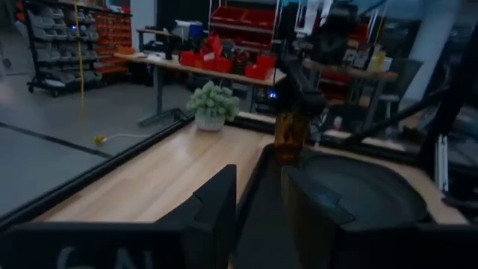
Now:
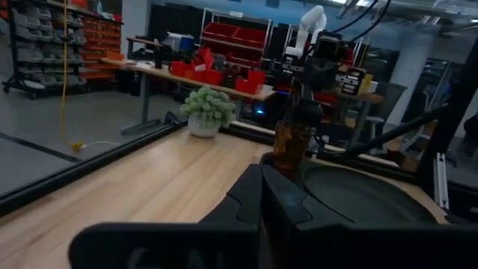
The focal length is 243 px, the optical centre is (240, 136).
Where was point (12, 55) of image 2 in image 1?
[32, 56]
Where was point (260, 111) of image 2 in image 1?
[273, 95]
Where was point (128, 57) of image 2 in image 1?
[140, 49]
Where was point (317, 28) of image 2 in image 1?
[325, 6]
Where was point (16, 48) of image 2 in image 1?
[35, 50]
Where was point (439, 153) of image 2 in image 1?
[441, 136]
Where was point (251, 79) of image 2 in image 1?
[260, 65]
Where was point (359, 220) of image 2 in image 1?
[353, 205]
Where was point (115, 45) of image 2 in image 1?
[126, 38]
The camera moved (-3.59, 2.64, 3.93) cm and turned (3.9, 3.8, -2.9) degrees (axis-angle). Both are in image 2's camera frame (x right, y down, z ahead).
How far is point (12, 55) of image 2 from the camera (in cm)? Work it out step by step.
In image 1: (32, 56)
Lens distortion: small
Without the rotation = (32, 56) rotated by (-3.9, -3.8, 2.9) degrees = (12, 59)
Parallax in y = 59 - 55 = 4 px, too small to triangulate
Estimated depth ≈ 294.8 cm
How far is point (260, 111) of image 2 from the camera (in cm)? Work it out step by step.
In image 1: (273, 95)
Lens distortion: small
Without the rotation = (273, 95) rotated by (-3.9, -3.8, 2.9) degrees = (258, 113)
Parallax in x = 258 - 260 = -2 px, too small to triangulate
Estimated depth ≈ 307.3 cm
